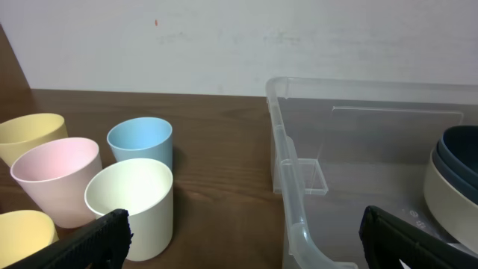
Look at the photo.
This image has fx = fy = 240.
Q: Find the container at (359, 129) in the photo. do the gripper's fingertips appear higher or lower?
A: lower
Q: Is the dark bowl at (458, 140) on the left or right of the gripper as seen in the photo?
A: right
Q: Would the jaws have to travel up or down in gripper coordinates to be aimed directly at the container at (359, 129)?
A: down
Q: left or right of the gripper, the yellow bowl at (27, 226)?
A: left
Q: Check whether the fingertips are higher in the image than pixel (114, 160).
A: no
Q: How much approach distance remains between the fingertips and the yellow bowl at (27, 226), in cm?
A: 7.5 cm
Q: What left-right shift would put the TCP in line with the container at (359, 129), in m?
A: right by 0.175 m
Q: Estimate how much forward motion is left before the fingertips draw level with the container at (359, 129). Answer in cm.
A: 25.3 cm
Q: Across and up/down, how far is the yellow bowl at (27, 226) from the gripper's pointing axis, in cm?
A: left by 17.7 cm, down by 8.4 cm
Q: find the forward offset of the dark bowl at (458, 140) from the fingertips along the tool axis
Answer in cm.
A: 19.2 cm
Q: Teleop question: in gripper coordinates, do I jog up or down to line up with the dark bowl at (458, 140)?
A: down
